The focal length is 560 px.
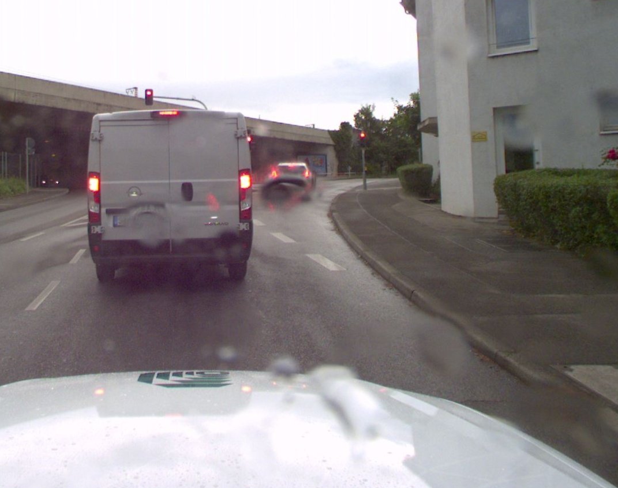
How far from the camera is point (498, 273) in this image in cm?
767

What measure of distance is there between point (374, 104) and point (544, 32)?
7079 cm

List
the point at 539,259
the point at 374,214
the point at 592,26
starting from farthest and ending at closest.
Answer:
the point at 374,214
the point at 592,26
the point at 539,259

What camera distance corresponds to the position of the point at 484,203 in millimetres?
13482

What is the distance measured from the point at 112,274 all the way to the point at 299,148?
65.6 meters

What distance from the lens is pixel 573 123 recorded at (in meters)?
12.7

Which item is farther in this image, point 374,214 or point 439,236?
point 374,214

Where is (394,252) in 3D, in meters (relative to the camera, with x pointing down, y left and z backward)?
(0.08, -1.23, -9.47)

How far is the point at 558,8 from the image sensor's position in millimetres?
12522

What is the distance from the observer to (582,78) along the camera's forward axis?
41.0 feet

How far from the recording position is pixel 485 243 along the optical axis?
10.0 metres

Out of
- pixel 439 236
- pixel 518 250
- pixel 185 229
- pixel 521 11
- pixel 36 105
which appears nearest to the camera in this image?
pixel 185 229

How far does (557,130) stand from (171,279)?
30.9ft

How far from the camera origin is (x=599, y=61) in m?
12.4

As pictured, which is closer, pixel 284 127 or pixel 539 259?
pixel 539 259

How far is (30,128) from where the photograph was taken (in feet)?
123

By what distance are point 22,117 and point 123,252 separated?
33.7 m

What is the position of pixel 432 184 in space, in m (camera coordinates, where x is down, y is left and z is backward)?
(-2.42, -4.51, -23.52)

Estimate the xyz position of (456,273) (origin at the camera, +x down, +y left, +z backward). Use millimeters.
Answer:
(308, -1695, -7688)

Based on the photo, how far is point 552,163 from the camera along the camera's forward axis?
12937mm

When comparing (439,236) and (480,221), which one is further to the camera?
(480,221)

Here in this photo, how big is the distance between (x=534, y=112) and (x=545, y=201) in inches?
171

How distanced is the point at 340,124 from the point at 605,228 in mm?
69789
